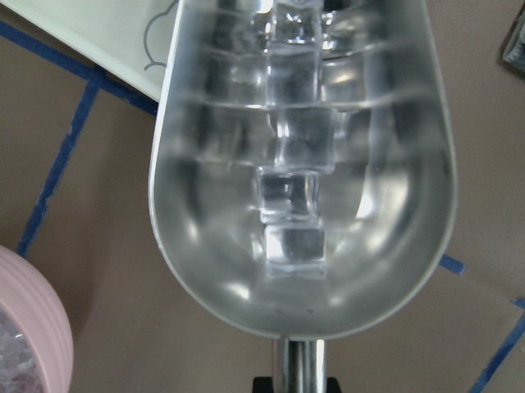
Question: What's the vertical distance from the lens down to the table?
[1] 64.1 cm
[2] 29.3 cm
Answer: [2] 29.3 cm

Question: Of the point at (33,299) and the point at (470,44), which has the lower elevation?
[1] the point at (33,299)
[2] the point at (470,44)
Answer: [2] the point at (470,44)

